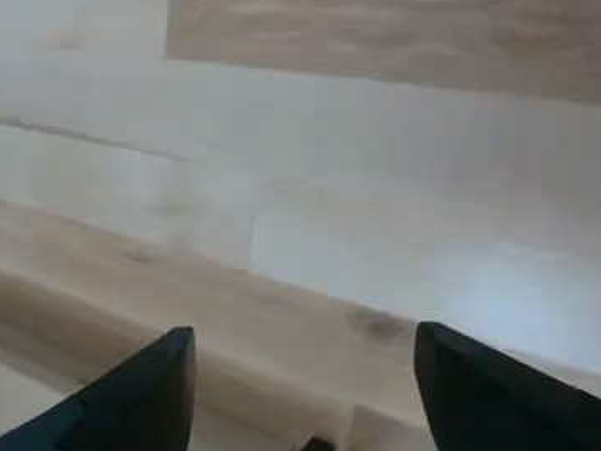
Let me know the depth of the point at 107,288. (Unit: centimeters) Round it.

About 28 cm from the camera.

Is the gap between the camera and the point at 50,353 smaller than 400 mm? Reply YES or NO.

YES.

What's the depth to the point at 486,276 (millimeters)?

About 203 mm from the camera.

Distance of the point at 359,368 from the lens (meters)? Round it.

Its depth is about 0.23 m.

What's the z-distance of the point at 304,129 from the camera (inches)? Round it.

It's 9 in away.

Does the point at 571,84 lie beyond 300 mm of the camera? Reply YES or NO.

NO.

